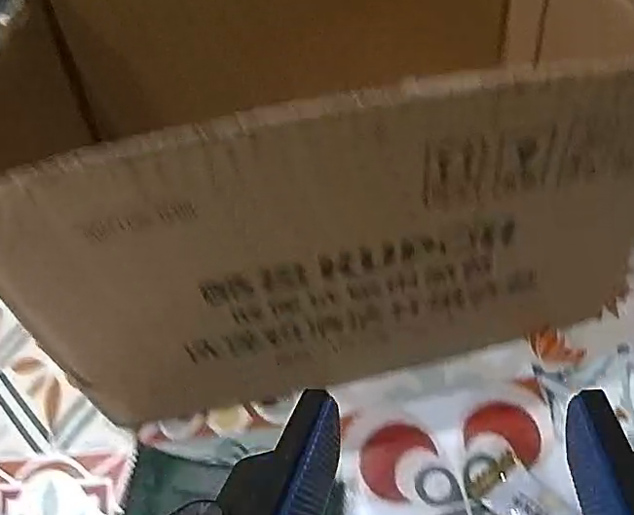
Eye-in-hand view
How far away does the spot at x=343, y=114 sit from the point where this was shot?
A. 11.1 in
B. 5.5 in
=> B
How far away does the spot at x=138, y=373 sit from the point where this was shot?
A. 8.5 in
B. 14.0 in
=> A
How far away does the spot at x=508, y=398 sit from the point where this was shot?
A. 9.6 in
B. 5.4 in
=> A
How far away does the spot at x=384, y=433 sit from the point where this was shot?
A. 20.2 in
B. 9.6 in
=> B
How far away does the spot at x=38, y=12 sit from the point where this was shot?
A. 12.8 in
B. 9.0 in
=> B
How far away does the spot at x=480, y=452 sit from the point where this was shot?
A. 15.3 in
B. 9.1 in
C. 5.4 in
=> B
